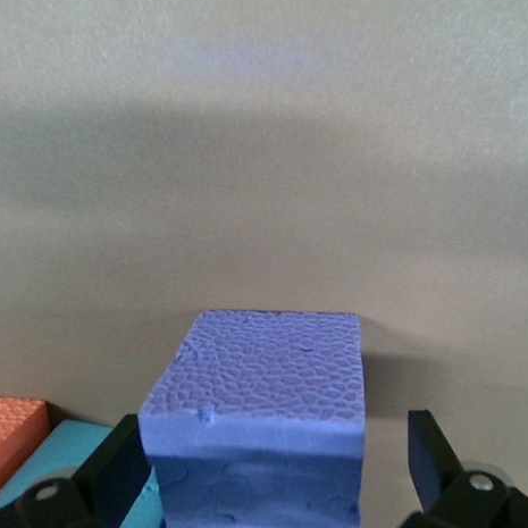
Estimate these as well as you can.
The distance from the camera to the purple block at column 252, row 419 is 10.7 cm.
The arm's lateral step to align the jaws with the purple block at column 252, row 419 is 0.4 cm to the left.
